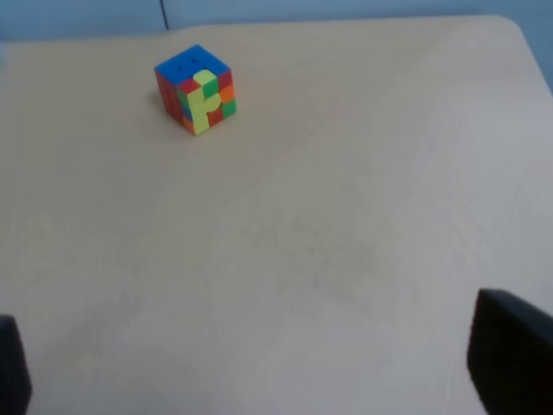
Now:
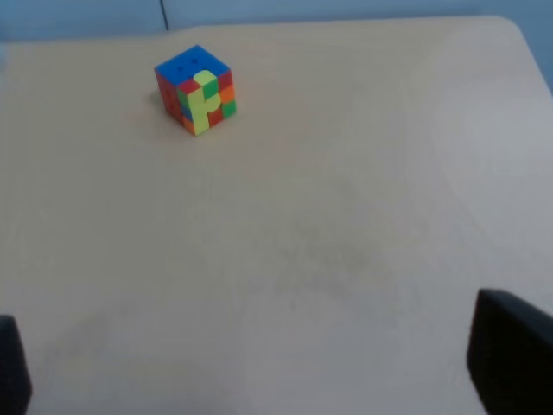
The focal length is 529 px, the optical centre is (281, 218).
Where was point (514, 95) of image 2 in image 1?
[514, 95]
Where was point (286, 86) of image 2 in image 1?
[286, 86]
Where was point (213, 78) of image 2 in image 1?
[213, 77]
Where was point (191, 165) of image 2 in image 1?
[191, 165]
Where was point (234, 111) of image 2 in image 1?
[234, 111]
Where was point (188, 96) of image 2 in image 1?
[188, 96]
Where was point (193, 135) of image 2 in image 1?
[194, 135]
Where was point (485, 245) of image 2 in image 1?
[484, 246]
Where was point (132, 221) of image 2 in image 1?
[132, 221]
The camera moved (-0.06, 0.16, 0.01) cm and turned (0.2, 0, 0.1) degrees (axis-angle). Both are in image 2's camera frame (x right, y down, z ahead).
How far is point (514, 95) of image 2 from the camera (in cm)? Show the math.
In image 1: (514, 95)
Lens distortion: small
Corrected for the turn = (514, 95) rotated by (-0.2, 0, -0.1) degrees = (514, 97)
Shift in y = 97 − 95 = 2 px, too small to triangulate
Depth by eye ≈ 59.6 cm
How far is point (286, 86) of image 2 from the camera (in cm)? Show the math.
In image 1: (286, 86)
Lens distortion: small
Corrected for the turn = (286, 86) rotated by (-0.2, 0, -0.1) degrees = (286, 88)
Shift in y = 88 − 86 = 2 px, too small to triangulate
Depth by eye ≈ 61.2 cm
